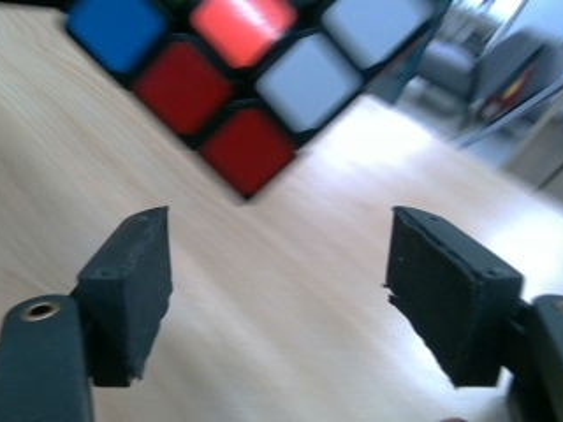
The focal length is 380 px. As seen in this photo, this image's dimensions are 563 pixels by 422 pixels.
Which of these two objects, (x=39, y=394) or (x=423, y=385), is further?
(x=423, y=385)

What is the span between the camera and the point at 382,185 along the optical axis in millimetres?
323

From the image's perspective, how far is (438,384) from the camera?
182 millimetres

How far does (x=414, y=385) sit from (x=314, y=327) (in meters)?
0.051

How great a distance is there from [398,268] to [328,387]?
0.085m

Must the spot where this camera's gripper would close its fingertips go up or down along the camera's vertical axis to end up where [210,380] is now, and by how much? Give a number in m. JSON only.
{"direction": "down", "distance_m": 0.058}

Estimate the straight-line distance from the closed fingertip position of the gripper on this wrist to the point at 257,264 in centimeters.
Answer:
9.0

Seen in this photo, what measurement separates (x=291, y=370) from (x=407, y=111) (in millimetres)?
2959

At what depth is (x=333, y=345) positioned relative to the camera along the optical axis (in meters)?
0.177

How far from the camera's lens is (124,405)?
0.409ft

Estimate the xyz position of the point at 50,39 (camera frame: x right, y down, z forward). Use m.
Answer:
(-0.208, -0.154, 0.325)

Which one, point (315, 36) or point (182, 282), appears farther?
point (182, 282)

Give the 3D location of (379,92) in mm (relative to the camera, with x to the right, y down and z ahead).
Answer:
(457, -563, 1854)

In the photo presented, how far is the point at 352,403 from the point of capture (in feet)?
0.517

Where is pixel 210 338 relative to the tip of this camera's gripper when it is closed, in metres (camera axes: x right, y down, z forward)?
(-0.029, 0.046, 0.044)

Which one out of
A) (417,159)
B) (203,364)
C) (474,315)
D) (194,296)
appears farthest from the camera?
(417,159)

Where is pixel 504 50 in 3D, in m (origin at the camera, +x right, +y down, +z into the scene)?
(1.598, -1.164, 2.890)

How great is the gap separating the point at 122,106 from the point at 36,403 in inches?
10.68

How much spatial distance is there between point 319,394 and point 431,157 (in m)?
0.326

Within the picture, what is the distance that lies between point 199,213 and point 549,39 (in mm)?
3523

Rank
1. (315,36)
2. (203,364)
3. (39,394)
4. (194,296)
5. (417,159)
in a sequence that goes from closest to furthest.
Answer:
1. (39,394)
2. (315,36)
3. (203,364)
4. (194,296)
5. (417,159)

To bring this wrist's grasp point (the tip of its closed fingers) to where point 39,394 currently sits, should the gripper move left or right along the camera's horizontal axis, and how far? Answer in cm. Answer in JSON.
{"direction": "left", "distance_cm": 2.9}

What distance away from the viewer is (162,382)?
0.135m

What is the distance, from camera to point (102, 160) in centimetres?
22.0

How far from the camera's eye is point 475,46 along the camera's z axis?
3.193 meters

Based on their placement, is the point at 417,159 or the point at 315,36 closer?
the point at 315,36

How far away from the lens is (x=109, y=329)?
65 millimetres
